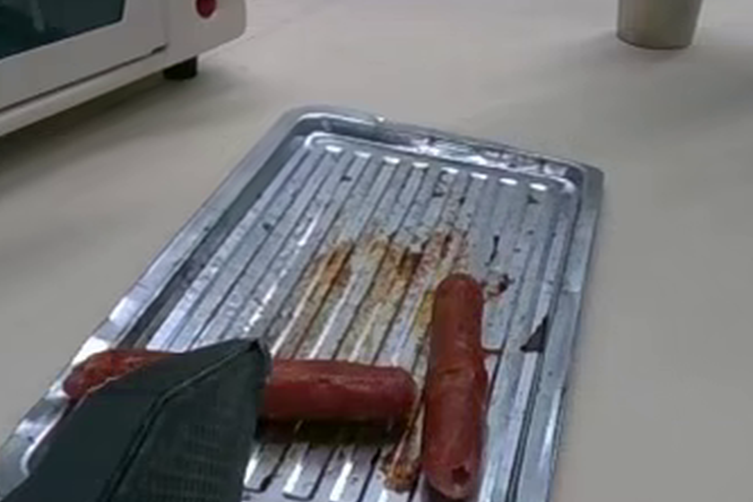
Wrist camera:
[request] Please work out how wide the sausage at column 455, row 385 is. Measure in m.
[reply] The sausage at column 455, row 385: about 0.017 meters.
